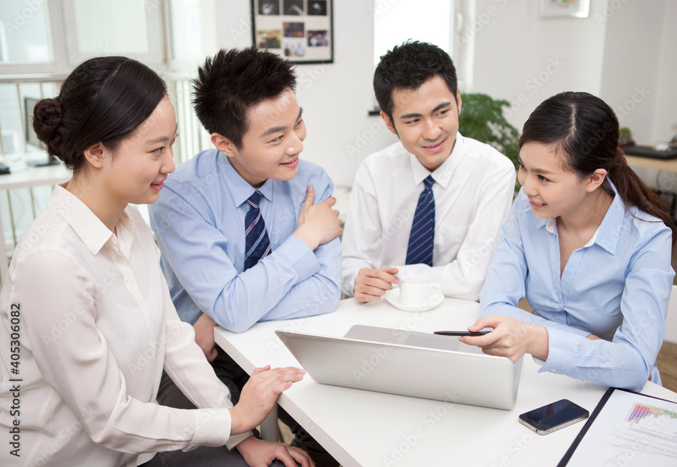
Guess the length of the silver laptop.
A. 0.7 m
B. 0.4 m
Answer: B
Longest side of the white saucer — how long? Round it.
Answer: 0.1 m
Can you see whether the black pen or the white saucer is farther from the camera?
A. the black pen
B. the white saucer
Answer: B
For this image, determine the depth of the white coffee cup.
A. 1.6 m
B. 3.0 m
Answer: A
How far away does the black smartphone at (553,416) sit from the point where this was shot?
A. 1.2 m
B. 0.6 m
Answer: A
